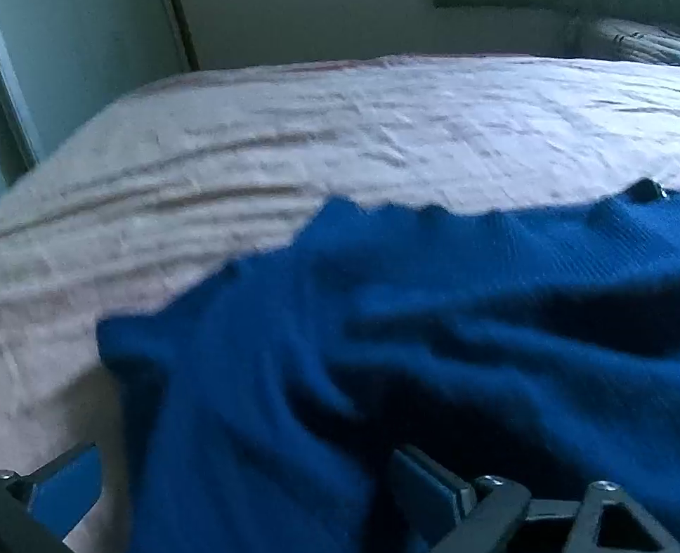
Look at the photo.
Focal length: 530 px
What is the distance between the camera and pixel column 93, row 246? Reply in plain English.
Roughly 11.9 inches from the viewpoint.
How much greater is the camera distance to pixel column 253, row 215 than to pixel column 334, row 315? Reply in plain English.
Roughly 4.1 inches farther from the camera.
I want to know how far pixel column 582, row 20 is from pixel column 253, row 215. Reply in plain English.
My estimate is 50.6 inches.
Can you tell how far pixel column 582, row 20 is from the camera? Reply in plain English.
The depth is 45.7 inches.
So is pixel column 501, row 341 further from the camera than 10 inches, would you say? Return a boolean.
False
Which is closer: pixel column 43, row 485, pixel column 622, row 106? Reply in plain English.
The closer one is pixel column 43, row 485.
